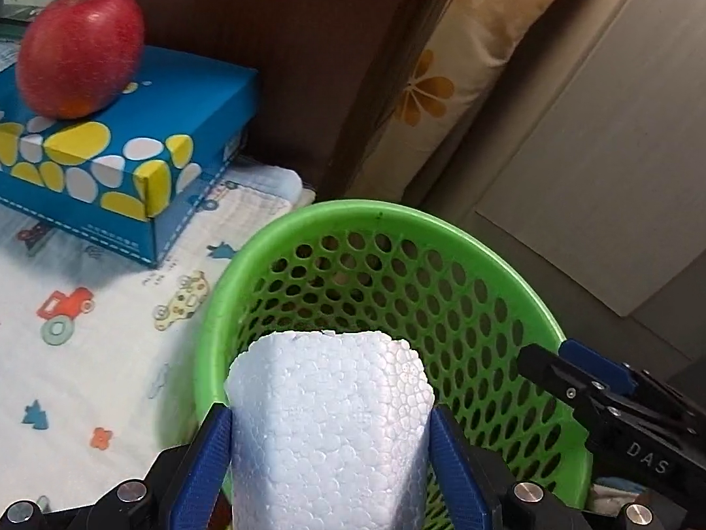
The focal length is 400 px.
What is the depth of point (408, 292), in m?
0.348
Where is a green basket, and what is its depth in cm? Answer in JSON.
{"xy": [348, 266], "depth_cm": 31.9}
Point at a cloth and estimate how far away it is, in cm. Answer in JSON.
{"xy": [14, 407], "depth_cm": 17.6}
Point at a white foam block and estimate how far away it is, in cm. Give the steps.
Location: (329, 411)
Edges: (232, 439), (427, 439)
Size in pixels = 427 - 232 = 195 px
Physical size ~ 5.7 cm
Distance = focal length * physical size / size in pixels = 400 * 5.7 / 195 = 11.7 cm
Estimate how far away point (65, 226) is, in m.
0.244
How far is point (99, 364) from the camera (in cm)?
20.8
